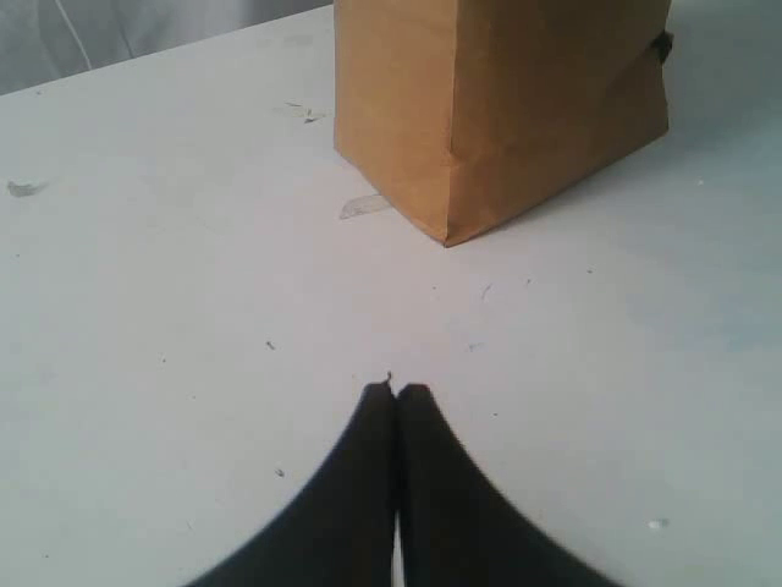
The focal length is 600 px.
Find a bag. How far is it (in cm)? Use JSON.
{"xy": [479, 107], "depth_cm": 32.5}
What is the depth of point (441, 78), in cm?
31.7
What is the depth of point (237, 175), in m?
0.467
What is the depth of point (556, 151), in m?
0.387
